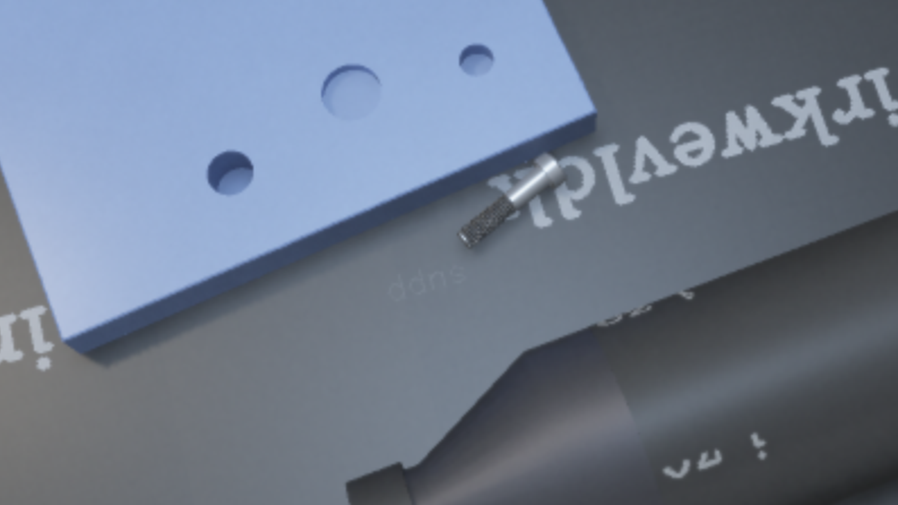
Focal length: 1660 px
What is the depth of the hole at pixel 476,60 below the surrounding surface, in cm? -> 0.7
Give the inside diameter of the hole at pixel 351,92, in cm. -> 1.5
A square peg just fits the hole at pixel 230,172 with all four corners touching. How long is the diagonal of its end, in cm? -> 1.2
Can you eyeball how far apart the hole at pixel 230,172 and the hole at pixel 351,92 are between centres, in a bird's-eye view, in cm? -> 3.7
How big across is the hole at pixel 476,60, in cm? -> 0.9
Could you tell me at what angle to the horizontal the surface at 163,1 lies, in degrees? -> 0
